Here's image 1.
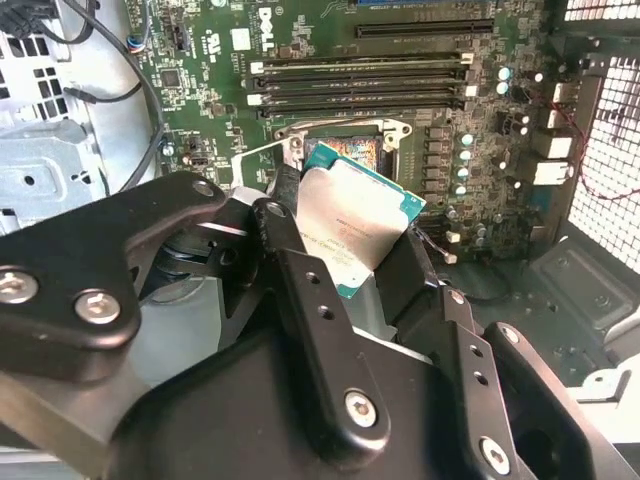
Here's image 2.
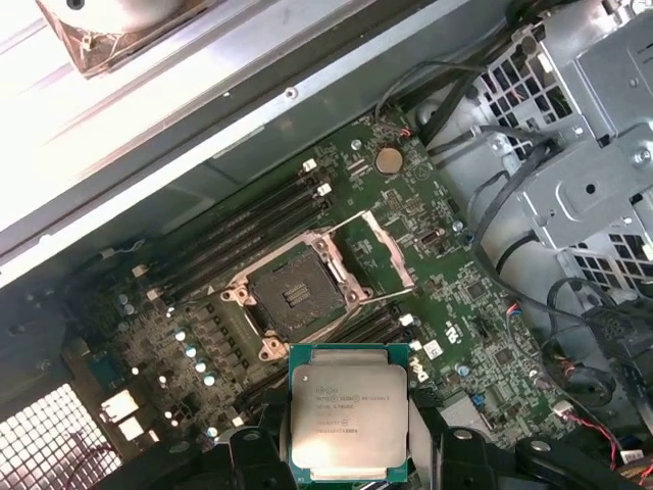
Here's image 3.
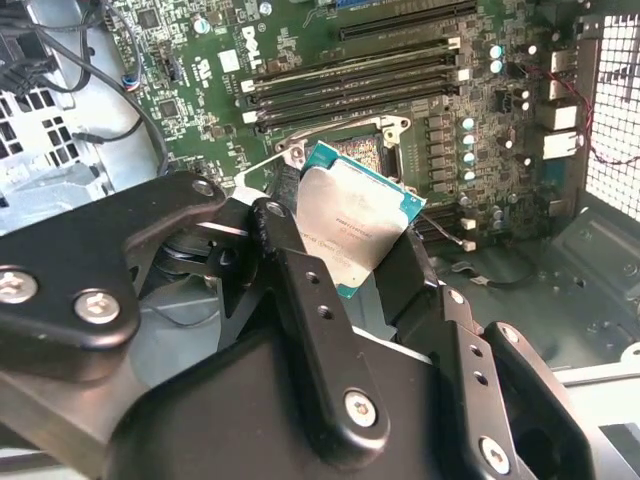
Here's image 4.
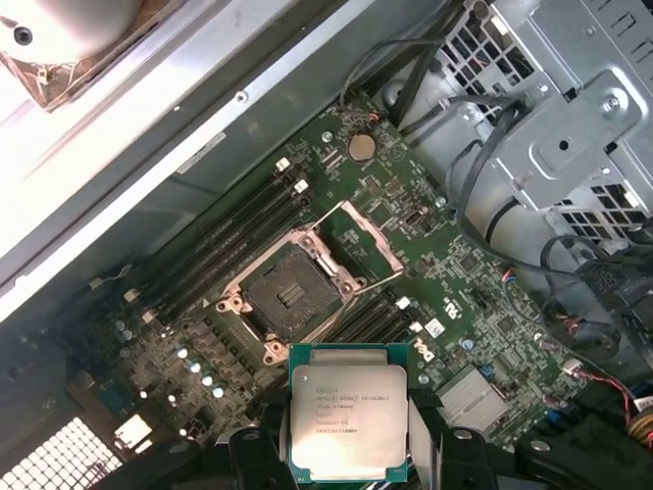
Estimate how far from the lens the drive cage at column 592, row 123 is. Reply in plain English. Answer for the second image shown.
Around 0.236 metres.
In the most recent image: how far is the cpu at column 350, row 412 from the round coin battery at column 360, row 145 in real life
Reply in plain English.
I'd say 0.212 metres.
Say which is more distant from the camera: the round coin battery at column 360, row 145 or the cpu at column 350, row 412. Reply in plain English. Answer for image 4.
The round coin battery, I'd say.
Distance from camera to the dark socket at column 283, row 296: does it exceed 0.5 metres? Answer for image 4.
No.
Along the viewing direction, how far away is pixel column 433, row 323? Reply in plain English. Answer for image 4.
Approximately 0.322 metres.
